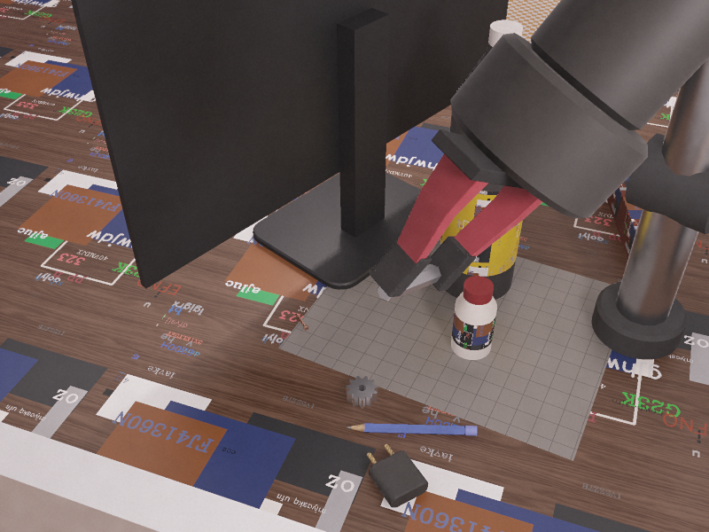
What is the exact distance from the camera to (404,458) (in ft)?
2.33

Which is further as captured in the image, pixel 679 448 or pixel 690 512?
pixel 679 448

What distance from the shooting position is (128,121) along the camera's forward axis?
26.22 inches

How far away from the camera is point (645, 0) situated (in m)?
0.28

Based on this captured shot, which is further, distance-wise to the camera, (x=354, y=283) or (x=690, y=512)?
(x=354, y=283)

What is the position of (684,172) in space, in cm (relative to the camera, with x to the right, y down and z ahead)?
(29.5, -8.4, 69.4)

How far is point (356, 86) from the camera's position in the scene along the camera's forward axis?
83.6cm

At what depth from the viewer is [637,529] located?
2.213ft

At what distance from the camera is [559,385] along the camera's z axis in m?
0.80

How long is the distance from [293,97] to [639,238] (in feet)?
1.24

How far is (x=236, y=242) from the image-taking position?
97.8 centimetres

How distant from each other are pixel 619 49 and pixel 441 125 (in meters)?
0.91

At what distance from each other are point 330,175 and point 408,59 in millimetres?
168

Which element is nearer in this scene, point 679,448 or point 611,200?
point 679,448

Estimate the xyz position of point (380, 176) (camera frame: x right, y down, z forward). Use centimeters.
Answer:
(3.2, -11.0, 94.8)

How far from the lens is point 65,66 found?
53.21 inches

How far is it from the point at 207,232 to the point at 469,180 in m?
0.54
